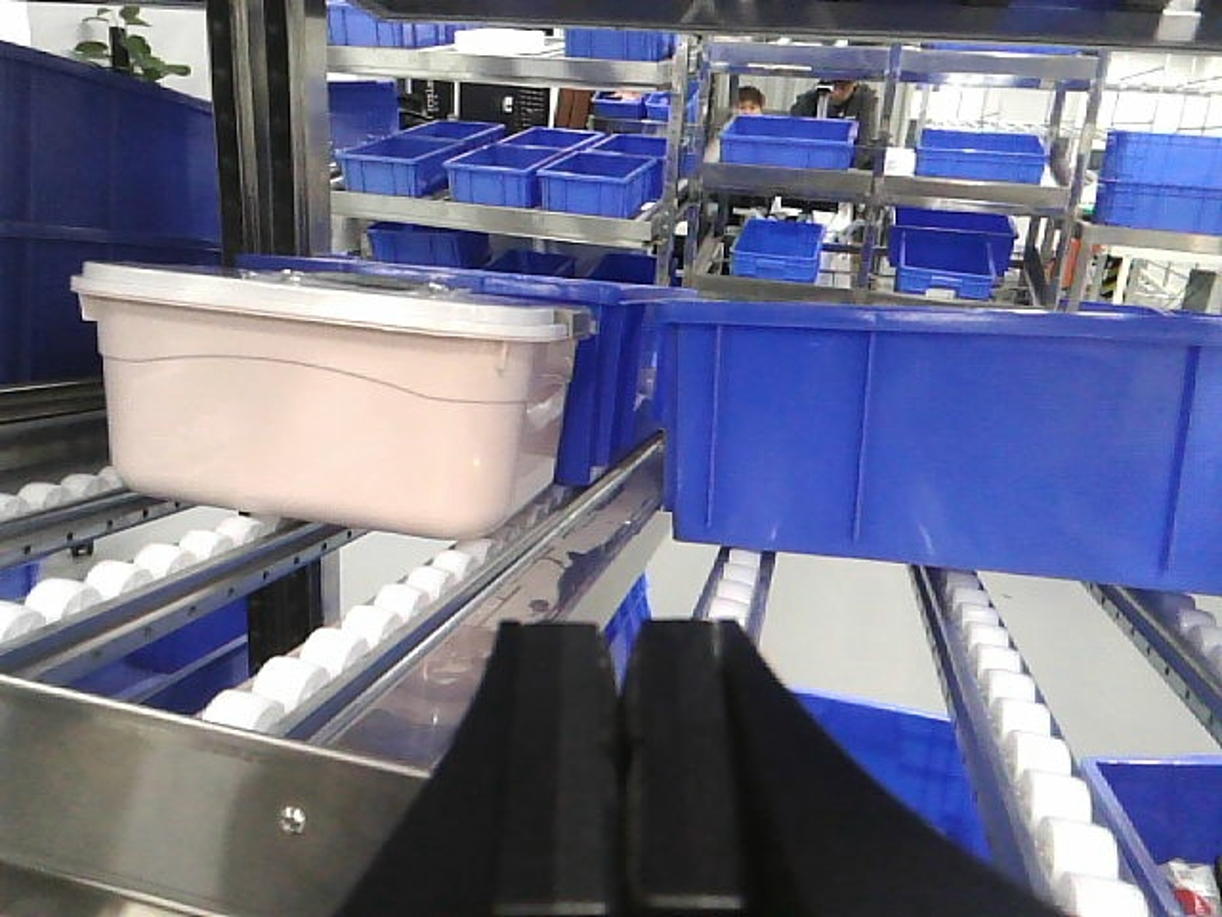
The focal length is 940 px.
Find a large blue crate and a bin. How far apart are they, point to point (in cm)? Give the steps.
Large blue crate: pixel (938, 432), depth ≈ 60.7 cm
Bin: pixel (325, 390), depth ≈ 57.1 cm
Difference in the image plane ≈ 38.2 cm
Depth difference = 60.7 - 57.1 = 3.6 cm
Straight-line distance = √(difference in the image plane² + depth difference²) = √(38.2² + 3.6²) = 38.4 cm
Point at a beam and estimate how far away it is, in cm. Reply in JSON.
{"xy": [172, 805], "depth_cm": 31.1}
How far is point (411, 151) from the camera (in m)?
2.276
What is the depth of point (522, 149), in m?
2.364
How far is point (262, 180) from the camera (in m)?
0.940
